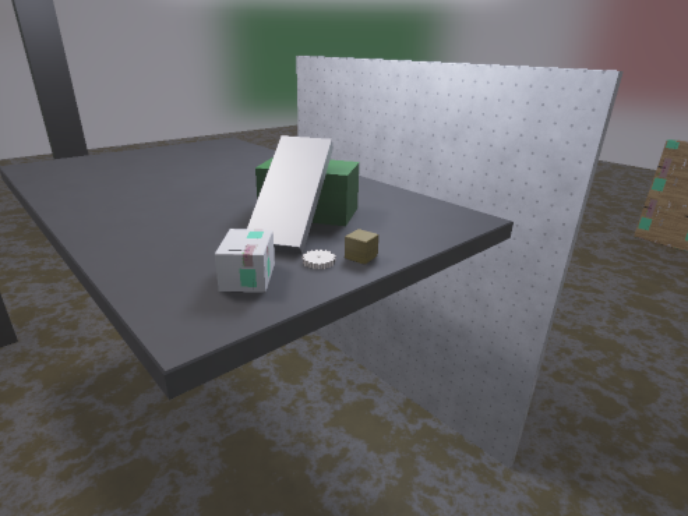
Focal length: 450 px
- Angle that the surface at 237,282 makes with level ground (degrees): 90
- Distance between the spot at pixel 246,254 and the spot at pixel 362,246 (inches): 5.7
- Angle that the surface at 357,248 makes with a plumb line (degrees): 0
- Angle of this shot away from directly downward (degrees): 65
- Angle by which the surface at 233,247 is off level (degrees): 1
